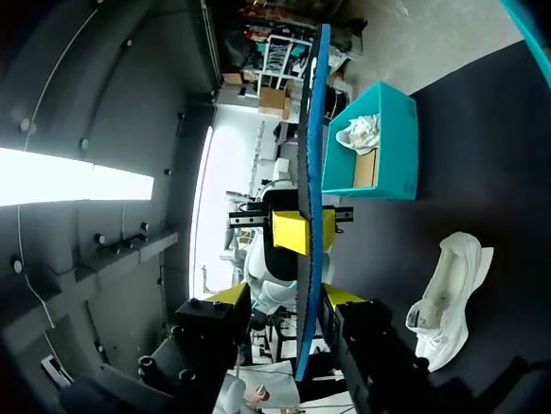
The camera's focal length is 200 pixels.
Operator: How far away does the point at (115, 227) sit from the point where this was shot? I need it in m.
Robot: 2.48 m
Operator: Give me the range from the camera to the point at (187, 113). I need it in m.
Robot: 4.42 m
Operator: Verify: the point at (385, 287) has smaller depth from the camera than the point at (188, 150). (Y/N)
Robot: Y
